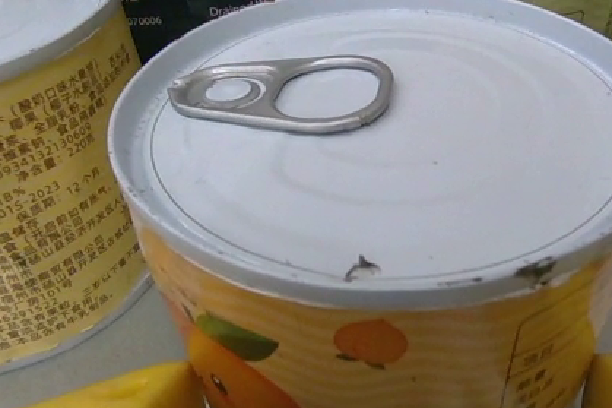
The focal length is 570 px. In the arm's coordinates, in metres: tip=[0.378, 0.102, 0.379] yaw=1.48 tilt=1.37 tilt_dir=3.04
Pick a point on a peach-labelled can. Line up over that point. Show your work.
Peach-labelled can: at (387, 271)
Where the gripper would land: (394, 386)
Gap right in the image ≈ -0.002 m
Gap up in the image ≈ -0.016 m, ignoring height (the point only appears above the landing spot because of the viewpoint)
Image right, in the arm's axes = (cos(yaw), sin(yaw)) = (cos(1.48), sin(1.48)) = (0.091, 0.996)
Image up, in the arm's axes = (-sin(yaw), cos(yaw)) = (-0.996, 0.091)
Move = gap right × image right + gap up × image up = -0.002 × (0.091, 0.996) + (-0.016) × (-0.996, 0.091) = (0.016, -0.003) m
Target = tip + move = (0.378, 0.102) + (0.016, -0.003) = (0.394, 0.099) m
Length of the move = √(0.016² + (-0.003)²) = 0.016 m
Lined up before the move (within 0.02 m)? 0.016 < 0.02, so yes
